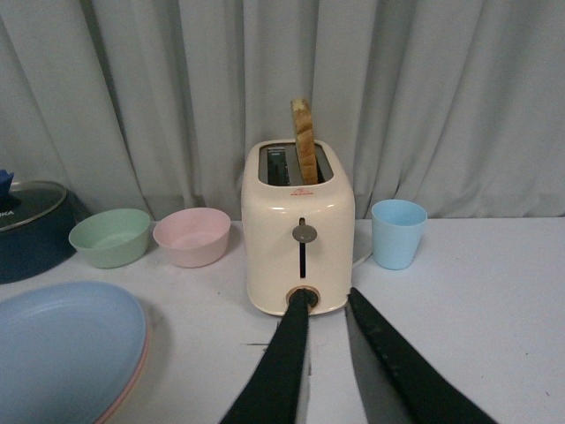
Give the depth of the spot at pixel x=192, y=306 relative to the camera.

~458 millimetres

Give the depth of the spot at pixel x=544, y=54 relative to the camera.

~456 millimetres

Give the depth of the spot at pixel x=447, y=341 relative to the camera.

~403 millimetres

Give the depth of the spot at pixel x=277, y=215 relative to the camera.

~359 millimetres

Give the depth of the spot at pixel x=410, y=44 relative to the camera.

~449 millimetres

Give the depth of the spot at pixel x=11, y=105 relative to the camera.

~515 millimetres

